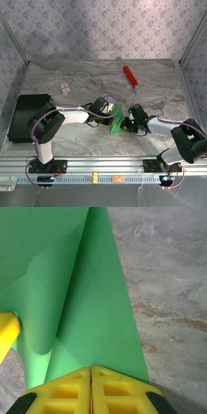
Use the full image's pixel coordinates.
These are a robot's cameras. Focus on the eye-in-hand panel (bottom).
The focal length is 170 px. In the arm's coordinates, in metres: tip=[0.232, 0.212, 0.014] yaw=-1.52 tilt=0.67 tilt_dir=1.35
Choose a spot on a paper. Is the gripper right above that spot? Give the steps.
Paper: at (98, 302)
Going straight down, the gripper lands at: (93, 372)
Offset right in the picture ≈ 0.006 m
Offset up in the picture ≈ 0.042 m
Picture right, in the arm's axes = (cos(yaw), sin(yaw)) = (cos(-1.52), sin(-1.52)) = (0.051, -0.999)
Picture up, in the arm's axes = (-sin(yaw), cos(yaw)) = (0.999, 0.051)
Move = offset right × picture right + offset up × picture up = 0.006 × (0.051, -0.999) + 0.042 × (0.999, 0.051) = (0.042, -0.004) m
Target = tip + move = (0.232, 0.212) + (0.042, -0.004) = (0.274, 0.208) m
Distance to move = √(0.042² + (-0.004)²) = 0.042 m
Lined up (within 0.02 m)? 0.042 ≥ 0.02, so no
